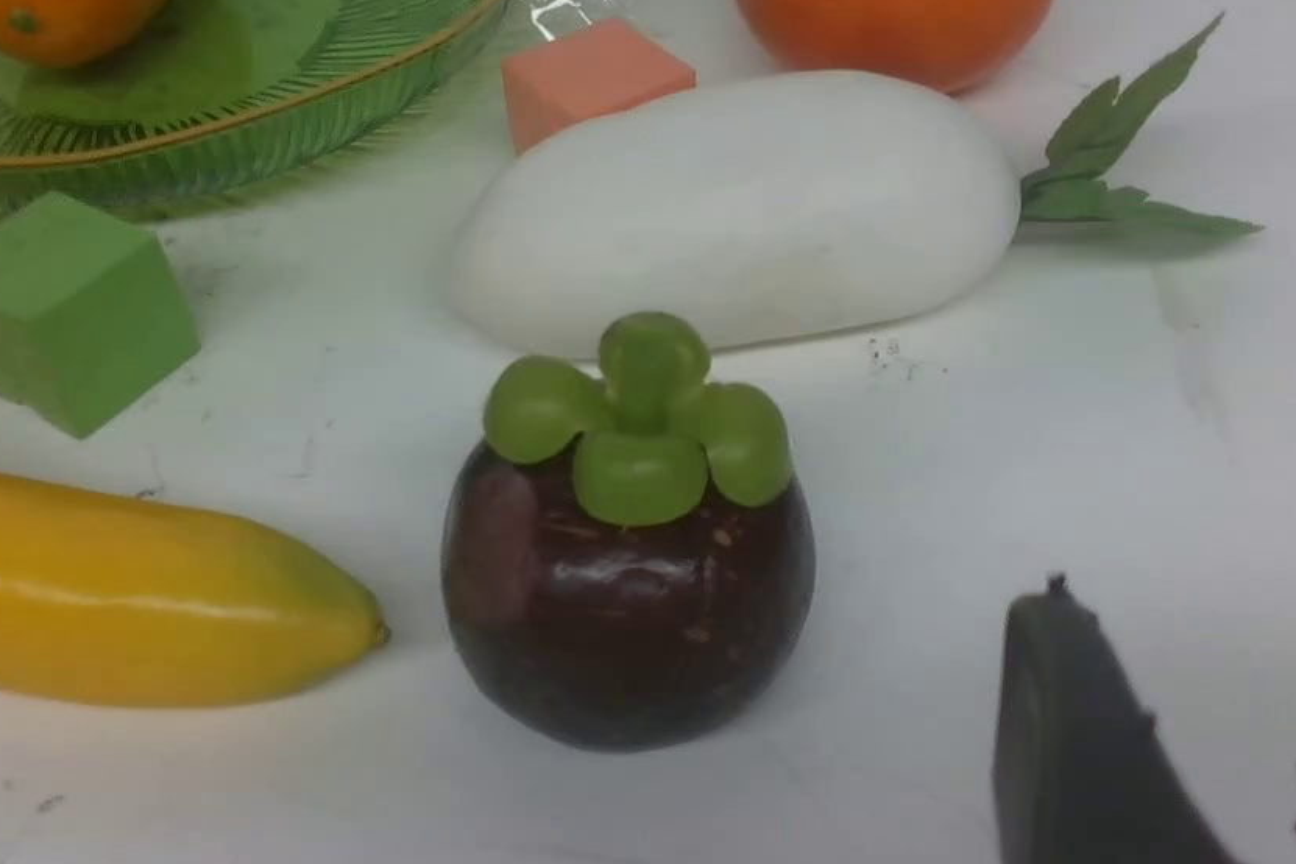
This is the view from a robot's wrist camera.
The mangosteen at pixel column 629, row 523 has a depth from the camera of 21.9 centimetres.
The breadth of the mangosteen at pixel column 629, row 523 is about 6.1 centimetres.
